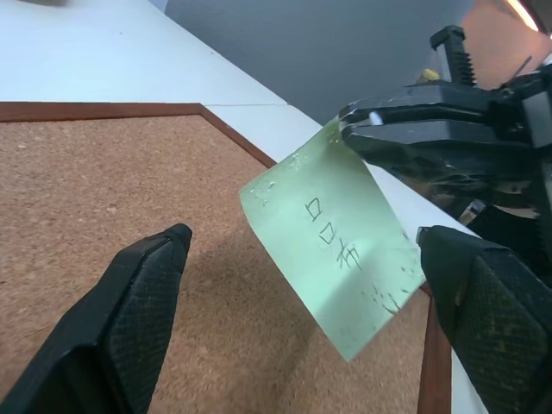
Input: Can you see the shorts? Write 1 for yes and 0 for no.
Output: 0
Input: Where in the image can you see the green note?
Output: <332, 250>
